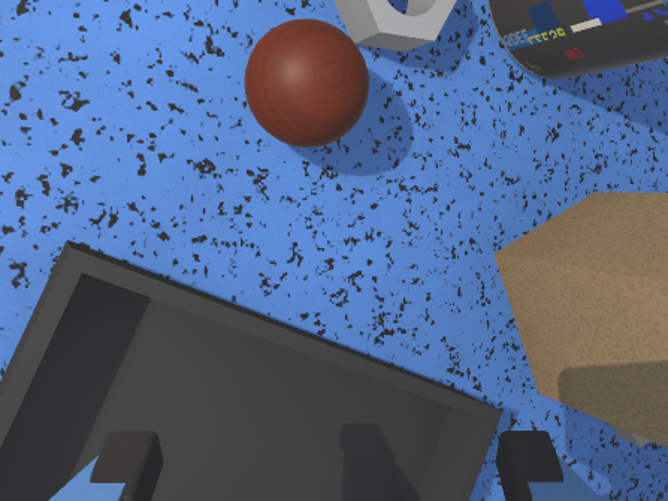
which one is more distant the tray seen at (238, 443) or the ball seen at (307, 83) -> The tray
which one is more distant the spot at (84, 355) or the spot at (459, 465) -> The spot at (459, 465)
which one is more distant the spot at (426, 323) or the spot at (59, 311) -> The spot at (426, 323)
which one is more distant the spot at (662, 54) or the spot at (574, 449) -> The spot at (574, 449)
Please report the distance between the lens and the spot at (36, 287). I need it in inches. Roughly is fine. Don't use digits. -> Seven inches
